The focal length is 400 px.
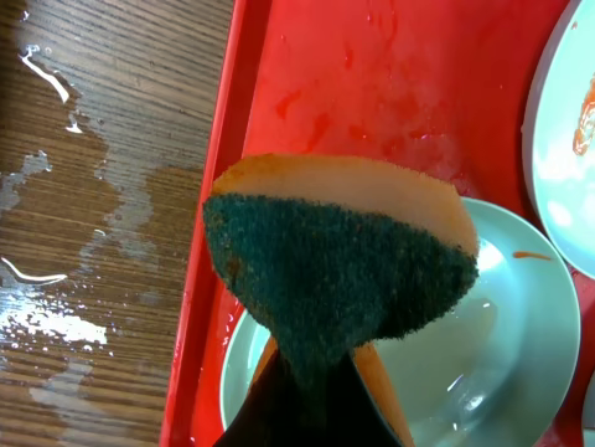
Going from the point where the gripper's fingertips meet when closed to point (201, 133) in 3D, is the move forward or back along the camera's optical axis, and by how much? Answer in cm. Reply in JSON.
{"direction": "forward", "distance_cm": 7.5}

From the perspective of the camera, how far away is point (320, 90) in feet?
0.561

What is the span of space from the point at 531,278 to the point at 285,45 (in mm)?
169

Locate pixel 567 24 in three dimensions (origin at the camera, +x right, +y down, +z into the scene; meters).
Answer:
(0.117, -0.086, 0.168)

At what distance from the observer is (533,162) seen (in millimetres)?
184

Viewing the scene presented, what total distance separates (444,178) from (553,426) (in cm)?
18.4

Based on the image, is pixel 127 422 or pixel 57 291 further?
pixel 127 422

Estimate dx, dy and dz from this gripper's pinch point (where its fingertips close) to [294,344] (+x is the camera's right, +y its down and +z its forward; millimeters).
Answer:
(-3, -13, -26)

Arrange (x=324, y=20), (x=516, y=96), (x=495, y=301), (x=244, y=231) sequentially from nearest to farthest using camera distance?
(x=244, y=231) < (x=324, y=20) < (x=516, y=96) < (x=495, y=301)

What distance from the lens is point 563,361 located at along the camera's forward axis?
8.33 inches

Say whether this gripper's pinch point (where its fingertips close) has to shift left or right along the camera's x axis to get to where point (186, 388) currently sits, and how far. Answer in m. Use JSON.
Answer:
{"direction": "left", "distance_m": 0.055}

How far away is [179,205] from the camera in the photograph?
0.176m

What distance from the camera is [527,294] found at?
0.210 meters

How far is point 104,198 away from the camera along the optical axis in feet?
0.562

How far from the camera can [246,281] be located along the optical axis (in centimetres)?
6.9

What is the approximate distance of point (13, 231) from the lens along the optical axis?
0.169 m

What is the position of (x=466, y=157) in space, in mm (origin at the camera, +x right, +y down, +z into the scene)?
(81, -32, 189)

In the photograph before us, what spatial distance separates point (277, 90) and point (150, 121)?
5.3 centimetres

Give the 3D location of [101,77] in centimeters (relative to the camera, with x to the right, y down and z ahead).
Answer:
(-7.7, -5.7, 15.9)

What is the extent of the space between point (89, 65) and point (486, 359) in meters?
0.240

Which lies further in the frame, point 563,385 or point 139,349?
point 563,385

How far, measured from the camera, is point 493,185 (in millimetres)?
195

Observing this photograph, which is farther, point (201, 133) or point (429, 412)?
point (429, 412)

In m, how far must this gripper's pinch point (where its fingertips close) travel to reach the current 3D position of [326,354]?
0.029

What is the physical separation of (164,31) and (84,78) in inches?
1.41

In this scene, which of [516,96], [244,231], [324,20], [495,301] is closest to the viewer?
[244,231]

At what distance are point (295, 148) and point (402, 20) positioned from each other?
0.070 metres
